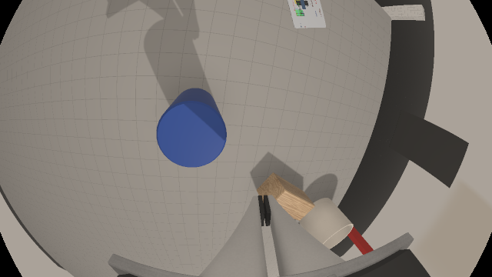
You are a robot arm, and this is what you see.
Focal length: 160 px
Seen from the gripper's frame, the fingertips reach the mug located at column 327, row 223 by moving 5.7 inches right, 6.4 inches down and 4.6 inches forward.
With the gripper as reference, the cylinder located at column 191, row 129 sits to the left.
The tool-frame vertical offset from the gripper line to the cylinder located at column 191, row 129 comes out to 1.6 inches up.
